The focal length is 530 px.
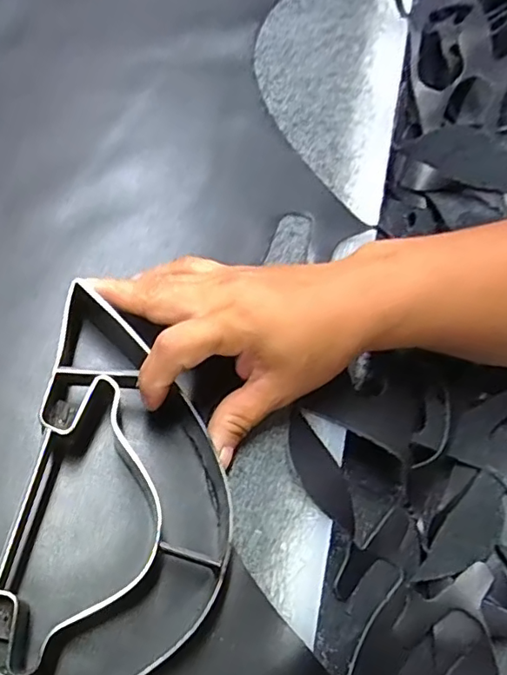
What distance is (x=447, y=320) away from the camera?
330 millimetres

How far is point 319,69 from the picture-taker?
48.1 centimetres

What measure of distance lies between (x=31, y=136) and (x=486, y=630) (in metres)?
0.42

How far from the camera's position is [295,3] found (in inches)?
20.18

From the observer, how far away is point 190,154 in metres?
0.43

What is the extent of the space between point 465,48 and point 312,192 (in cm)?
14.7

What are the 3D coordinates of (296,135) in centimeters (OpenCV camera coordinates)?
(1.8, -12.1, 45.0)

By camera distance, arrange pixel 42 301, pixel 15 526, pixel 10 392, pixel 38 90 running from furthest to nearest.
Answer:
pixel 38 90 > pixel 42 301 > pixel 10 392 > pixel 15 526

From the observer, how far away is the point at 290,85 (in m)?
0.47

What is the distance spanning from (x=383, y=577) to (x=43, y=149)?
35.9cm

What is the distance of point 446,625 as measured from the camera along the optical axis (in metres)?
0.32

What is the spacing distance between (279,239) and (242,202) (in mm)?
37

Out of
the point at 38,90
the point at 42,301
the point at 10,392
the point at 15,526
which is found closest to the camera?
the point at 15,526

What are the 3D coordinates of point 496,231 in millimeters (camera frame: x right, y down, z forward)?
(117, -41, 353)

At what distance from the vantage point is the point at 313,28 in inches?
19.78

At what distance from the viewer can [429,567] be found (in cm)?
32.8

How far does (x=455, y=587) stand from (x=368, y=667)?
0.229 feet

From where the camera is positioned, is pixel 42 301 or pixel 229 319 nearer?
pixel 229 319

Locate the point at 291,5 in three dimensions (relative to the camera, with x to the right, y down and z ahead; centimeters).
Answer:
(1.2, -22.0, 51.1)

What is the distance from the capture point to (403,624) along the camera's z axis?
31.8cm

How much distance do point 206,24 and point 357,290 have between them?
0.913 ft

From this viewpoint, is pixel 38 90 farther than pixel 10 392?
Yes
